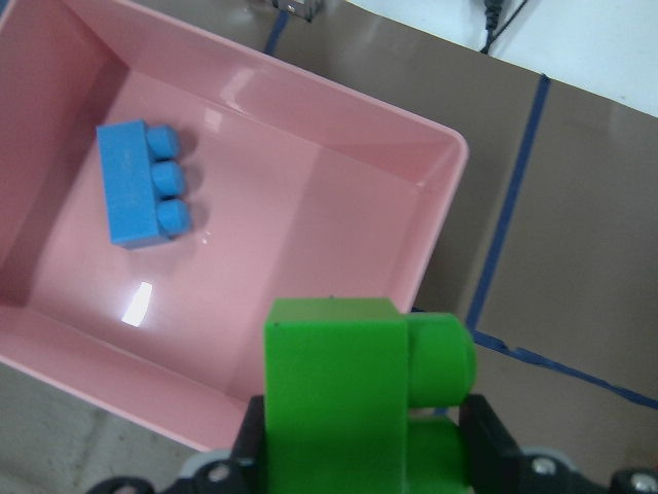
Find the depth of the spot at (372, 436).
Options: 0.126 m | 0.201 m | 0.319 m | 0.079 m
0.126 m
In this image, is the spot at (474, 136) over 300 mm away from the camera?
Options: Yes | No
Yes
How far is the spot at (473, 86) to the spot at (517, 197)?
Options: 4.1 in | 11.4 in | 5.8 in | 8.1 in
4.1 in
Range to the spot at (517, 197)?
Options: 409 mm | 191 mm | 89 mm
409 mm
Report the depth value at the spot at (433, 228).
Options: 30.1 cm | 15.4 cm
30.1 cm
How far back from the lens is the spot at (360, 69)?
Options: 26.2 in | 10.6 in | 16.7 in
16.7 in
